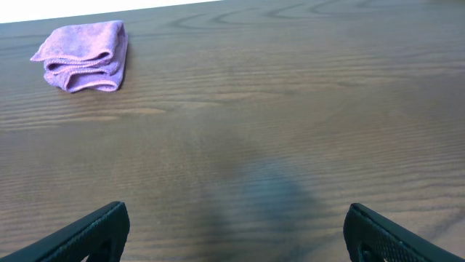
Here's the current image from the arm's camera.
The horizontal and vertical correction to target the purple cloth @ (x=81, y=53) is 8.5 inches to the left and 1.0 inches up.
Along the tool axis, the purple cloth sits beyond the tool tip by 10.8 inches.
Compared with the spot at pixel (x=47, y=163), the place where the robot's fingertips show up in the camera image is lower.
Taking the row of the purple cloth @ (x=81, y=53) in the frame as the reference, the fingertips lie below it.
